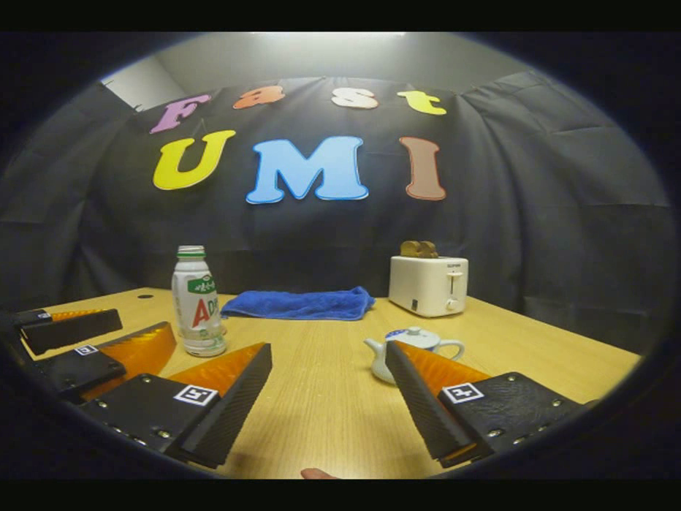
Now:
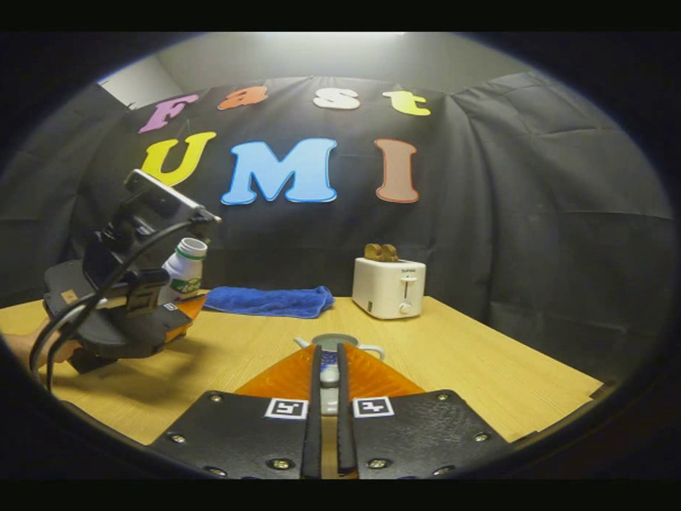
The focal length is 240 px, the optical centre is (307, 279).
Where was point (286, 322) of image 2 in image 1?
[330, 325]
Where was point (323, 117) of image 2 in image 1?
[344, 116]
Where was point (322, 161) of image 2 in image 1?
[350, 158]
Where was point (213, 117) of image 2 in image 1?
[229, 116]
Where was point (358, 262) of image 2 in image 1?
[395, 260]
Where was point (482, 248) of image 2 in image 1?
[510, 243]
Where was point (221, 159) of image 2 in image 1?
[243, 157]
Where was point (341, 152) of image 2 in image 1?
[367, 150]
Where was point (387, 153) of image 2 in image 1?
[412, 150]
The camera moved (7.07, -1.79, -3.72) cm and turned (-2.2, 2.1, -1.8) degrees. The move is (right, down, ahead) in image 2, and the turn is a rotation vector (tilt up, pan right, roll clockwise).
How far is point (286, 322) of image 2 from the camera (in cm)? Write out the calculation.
In image 1: (330, 325)
Lens distortion: too large to triangulate
Depth by eye ≈ 49.2 cm
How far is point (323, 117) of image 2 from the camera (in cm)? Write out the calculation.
In image 1: (344, 116)
Lens distortion: too large to triangulate
Depth by eye ≈ 64.1 cm
